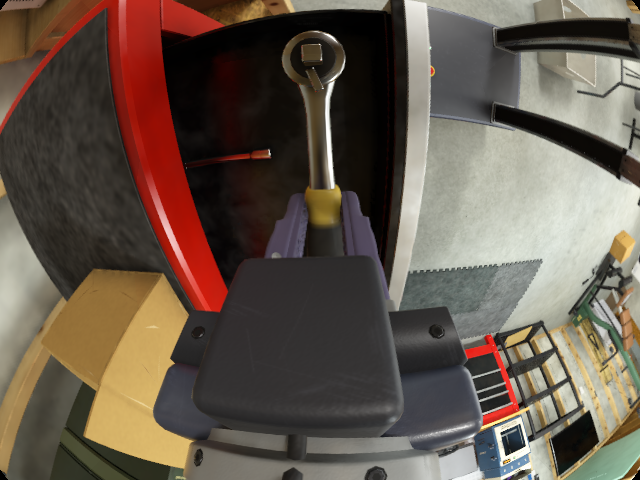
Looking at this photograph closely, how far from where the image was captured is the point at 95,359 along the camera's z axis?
5.28 inches

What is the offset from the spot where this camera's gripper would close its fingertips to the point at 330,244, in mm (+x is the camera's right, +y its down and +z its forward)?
(4, 29, -5)

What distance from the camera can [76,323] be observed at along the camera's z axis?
164 mm

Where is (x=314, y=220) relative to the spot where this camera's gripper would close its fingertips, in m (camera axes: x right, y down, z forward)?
(-0.006, 0.014, -0.012)

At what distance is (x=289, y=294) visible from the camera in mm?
42

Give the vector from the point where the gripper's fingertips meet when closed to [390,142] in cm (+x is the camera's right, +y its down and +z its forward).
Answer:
(7.5, -8.1, 7.3)

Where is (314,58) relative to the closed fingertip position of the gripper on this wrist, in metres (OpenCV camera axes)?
(-0.005, -0.058, -0.078)

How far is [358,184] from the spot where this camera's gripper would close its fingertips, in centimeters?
18.1

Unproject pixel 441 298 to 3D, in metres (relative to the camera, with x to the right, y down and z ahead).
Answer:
(0.995, 0.479, 1.731)

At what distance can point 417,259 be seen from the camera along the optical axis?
59.71 inches

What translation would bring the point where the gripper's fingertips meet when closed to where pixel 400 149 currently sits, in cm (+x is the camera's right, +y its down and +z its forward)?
(8.2, -7.0, 6.3)

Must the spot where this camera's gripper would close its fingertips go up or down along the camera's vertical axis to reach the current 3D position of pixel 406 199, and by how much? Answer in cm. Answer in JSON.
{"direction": "up", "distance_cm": 2.1}

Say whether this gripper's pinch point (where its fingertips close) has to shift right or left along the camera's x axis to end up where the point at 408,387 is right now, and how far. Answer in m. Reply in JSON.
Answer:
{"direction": "right", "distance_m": 0.017}

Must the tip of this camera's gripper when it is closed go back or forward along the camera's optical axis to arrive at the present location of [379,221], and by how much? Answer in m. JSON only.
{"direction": "forward", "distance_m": 0.155}

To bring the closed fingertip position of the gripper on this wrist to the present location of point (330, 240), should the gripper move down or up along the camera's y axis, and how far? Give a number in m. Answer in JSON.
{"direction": "down", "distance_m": 0.027}

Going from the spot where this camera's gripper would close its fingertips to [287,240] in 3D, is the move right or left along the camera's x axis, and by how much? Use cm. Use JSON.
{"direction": "left", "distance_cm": 1.8}

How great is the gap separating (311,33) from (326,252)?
0.453 feet

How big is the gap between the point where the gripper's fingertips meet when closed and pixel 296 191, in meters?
0.184
